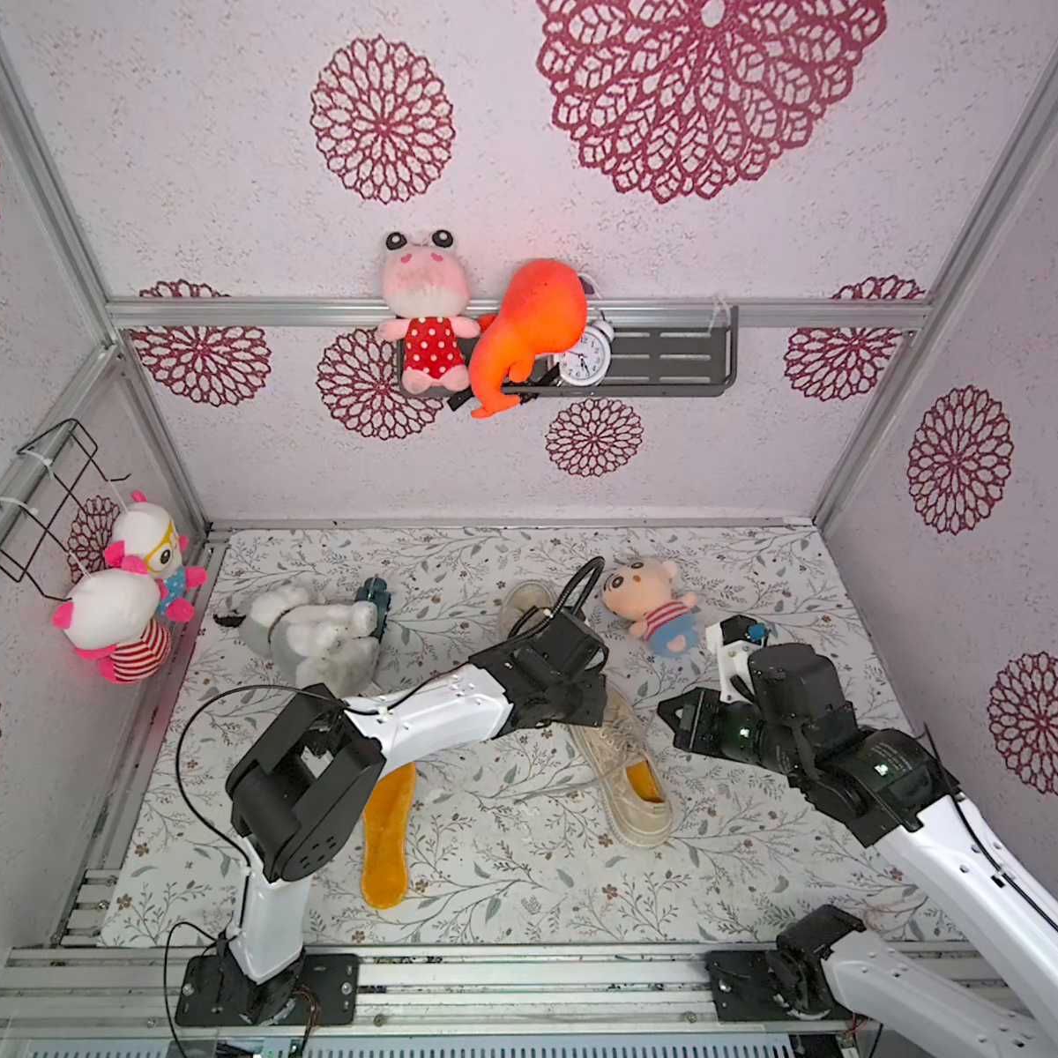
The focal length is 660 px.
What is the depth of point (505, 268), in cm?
90.7
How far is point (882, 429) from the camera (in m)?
1.087
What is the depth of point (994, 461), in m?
0.871
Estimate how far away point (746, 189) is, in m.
0.843
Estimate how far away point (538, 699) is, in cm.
67.1
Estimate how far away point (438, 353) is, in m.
0.883
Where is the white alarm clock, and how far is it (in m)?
(588, 363), 0.919 m
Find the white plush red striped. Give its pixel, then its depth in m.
(108, 618), 0.867 m
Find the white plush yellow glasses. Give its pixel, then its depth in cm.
(145, 540), 94.6 cm
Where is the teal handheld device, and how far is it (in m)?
(374, 590), 1.020 m
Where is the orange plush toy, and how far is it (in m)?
(541, 312), 0.843 m
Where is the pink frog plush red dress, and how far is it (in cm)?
(428, 281), 83.5 cm
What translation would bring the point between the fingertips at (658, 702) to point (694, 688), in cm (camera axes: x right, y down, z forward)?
0.9, -3.2, -10.0
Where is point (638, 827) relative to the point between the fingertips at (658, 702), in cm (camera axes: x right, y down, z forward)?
-0.4, 17.2, 7.6
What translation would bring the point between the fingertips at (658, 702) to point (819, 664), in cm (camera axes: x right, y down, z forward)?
7.6, -6.9, -21.4
